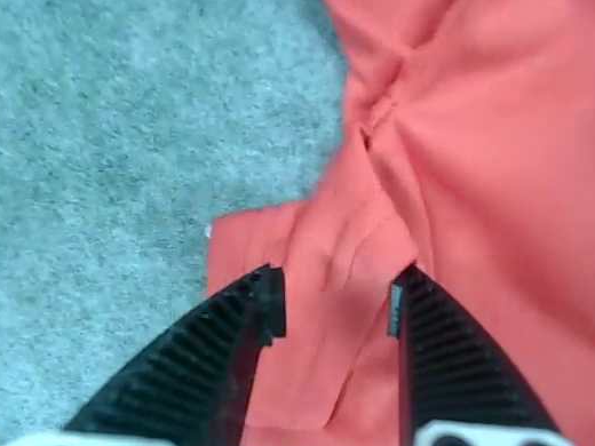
Camera-to-point at (x=280, y=145) range?
Options: 26.8 cm | 7.7 cm | 14.4 cm | 49.9 cm
Answer:
14.4 cm
Which is nearer in depth, the point at (x=98, y=291) or the point at (x=284, y=228)?
Options: the point at (x=98, y=291) | the point at (x=284, y=228)
Answer:
the point at (x=284, y=228)
Which one's further back, the point at (x=183, y=33) or the point at (x=98, y=262)?
Options: the point at (x=183, y=33) | the point at (x=98, y=262)
Answer:
the point at (x=98, y=262)
Check which of the point at (x=137, y=142) and the point at (x=550, y=438) is farther from the camera.
Options: the point at (x=550, y=438) | the point at (x=137, y=142)
Answer:
the point at (x=137, y=142)
Please estimate how far the point at (x=137, y=142) lies from the point at (x=98, y=291).
Options: 25.6 cm | 52.6 cm | 12.4 cm | 6.0 cm
Answer:
6.0 cm
Kindly provide the distance between the point at (x=284, y=228) and the point at (x=280, y=145).
Options: 0.5 cm | 1.1 cm | 0.2 cm | 2.4 cm
Answer:
2.4 cm
